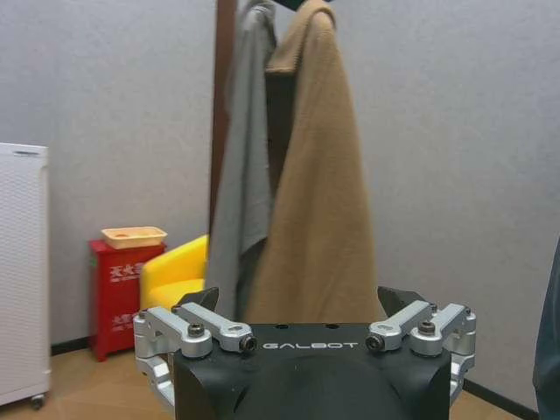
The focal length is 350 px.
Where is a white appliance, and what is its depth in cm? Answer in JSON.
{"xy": [22, 271], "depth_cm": 138.4}
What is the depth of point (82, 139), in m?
1.675
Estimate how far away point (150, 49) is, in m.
1.811
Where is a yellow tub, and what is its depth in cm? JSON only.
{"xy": [173, 281], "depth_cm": 178.9}
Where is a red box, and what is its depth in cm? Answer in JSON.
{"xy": [115, 293], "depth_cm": 173.1}
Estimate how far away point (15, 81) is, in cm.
148.2
